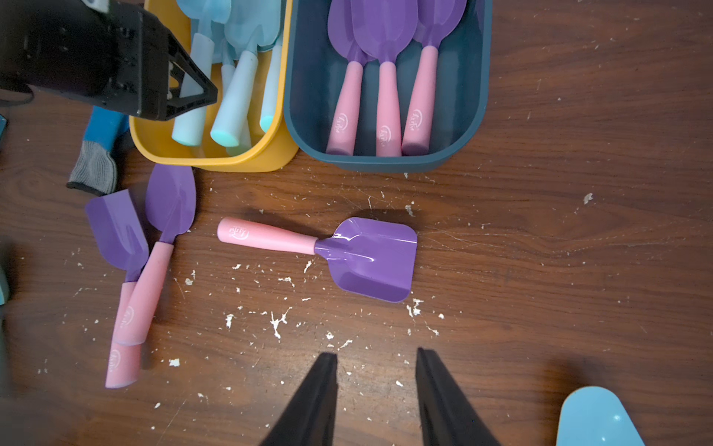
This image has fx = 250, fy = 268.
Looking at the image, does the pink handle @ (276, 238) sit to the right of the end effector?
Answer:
no
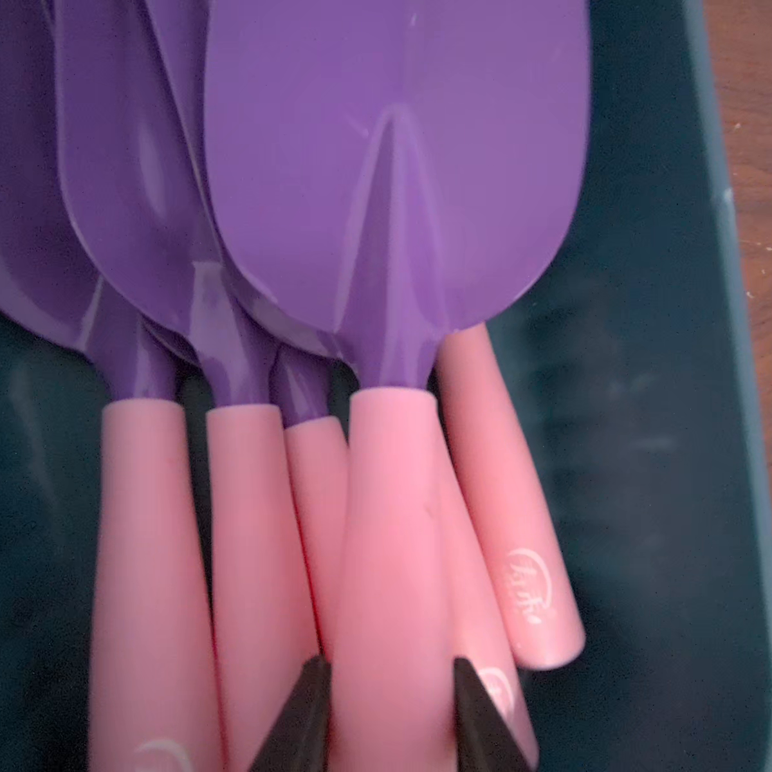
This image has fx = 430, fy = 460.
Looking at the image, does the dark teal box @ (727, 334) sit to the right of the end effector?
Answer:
yes
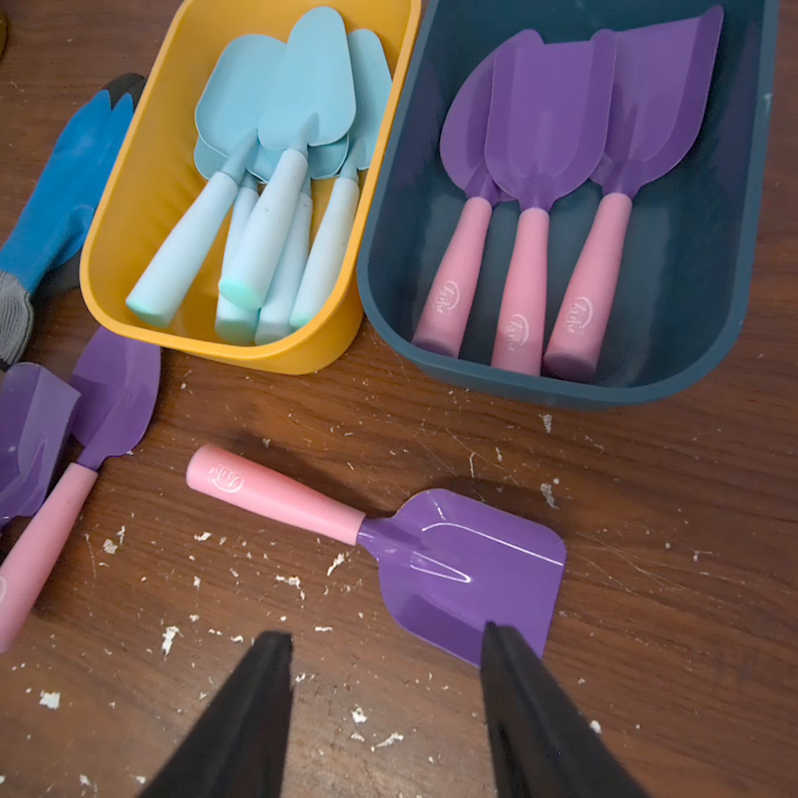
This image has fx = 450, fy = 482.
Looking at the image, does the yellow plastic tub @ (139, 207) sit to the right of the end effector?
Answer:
no
